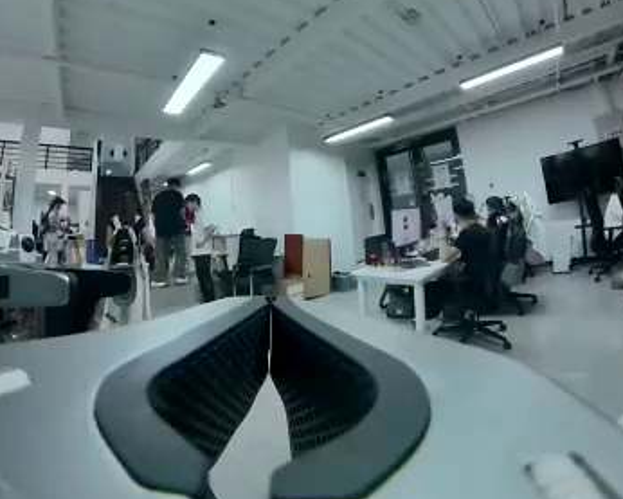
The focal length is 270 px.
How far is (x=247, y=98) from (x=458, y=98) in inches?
122.76

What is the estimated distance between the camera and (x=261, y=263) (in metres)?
3.90

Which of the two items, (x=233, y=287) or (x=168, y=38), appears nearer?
(x=168, y=38)

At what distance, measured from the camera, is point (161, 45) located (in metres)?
1.77

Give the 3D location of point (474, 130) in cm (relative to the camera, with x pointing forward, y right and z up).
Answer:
(407.8, 286.0, 183.5)

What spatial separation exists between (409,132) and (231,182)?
359.4 centimetres

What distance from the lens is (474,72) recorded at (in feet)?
8.72

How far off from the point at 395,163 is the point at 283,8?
12.135 ft

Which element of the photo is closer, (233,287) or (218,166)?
(233,287)

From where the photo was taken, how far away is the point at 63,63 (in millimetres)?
1385

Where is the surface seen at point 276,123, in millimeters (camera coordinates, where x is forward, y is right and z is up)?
(4137, -558, 2066)

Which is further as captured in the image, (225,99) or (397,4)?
(225,99)

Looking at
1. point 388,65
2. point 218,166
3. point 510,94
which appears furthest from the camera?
point 218,166

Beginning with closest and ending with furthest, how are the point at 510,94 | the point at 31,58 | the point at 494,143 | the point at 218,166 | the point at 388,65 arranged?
1. the point at 31,58
2. the point at 388,65
3. the point at 510,94
4. the point at 494,143
5. the point at 218,166

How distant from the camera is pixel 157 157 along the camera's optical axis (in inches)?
177.15

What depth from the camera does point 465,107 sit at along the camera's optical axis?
3840mm

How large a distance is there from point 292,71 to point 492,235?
8.436 feet

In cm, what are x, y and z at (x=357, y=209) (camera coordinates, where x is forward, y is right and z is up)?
(497.8, 84.5, 69.8)

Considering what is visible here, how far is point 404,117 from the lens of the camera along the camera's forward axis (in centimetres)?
401.4

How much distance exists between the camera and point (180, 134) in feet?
12.06

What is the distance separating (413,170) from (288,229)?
255.3 cm

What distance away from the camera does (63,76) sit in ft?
6.01

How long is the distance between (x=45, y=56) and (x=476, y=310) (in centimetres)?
419.1
